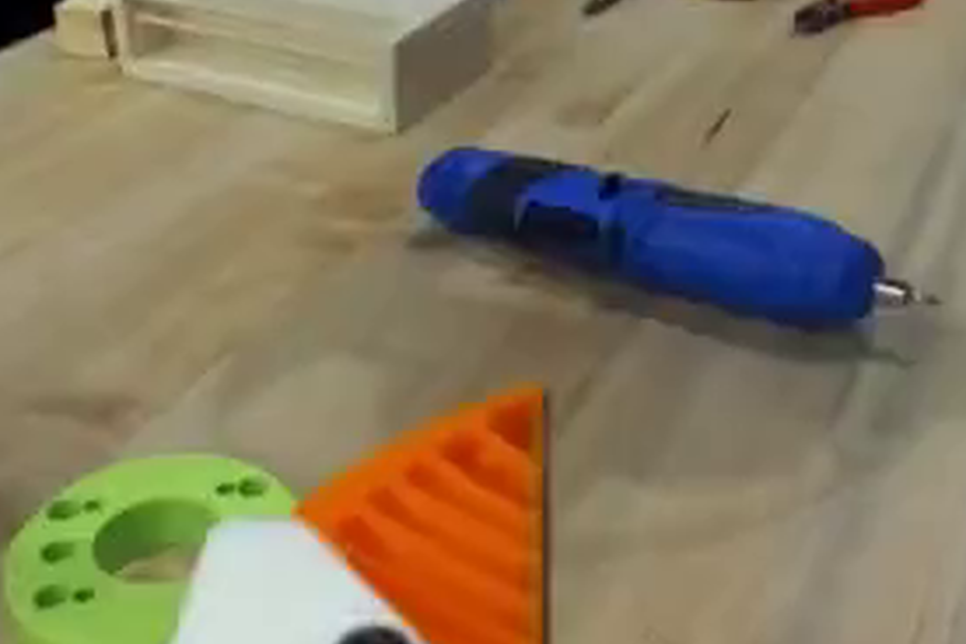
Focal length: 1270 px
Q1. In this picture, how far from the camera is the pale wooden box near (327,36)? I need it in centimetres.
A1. Around 68.6 centimetres.

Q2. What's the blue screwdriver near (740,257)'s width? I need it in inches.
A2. Around 1.7 inches.

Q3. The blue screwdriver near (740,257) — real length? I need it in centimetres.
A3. Around 23.0 centimetres.

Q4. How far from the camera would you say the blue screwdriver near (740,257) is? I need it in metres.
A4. Around 0.509 metres.

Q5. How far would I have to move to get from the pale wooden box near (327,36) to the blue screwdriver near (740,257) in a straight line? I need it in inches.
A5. Around 11.5 inches.

